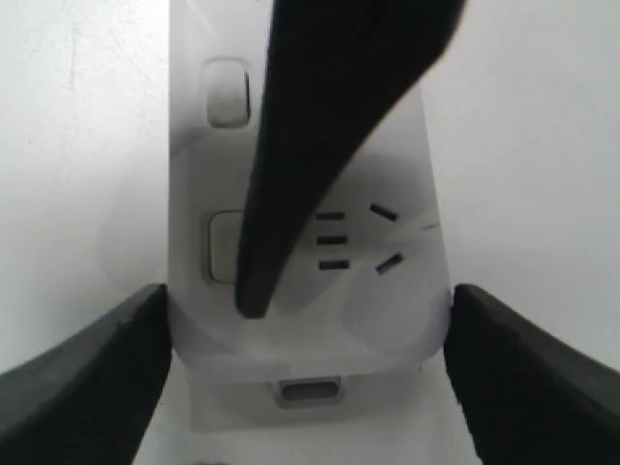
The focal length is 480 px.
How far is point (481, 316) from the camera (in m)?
0.105
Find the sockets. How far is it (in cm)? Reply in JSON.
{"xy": [349, 238], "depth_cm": 12.1}
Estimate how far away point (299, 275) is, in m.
0.118
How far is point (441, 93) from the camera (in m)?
0.174
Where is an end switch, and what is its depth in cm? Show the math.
Location: (224, 246)
Opposite edges: (221, 282), (226, 211)
Size in the image = √((226 - 221)² + (282 - 211)²) = 71 px
Physical size ≈ 1.8 cm
Depth = focal length · physical size / size in the image = 480 · 1.8 / 71 = 12.2 cm
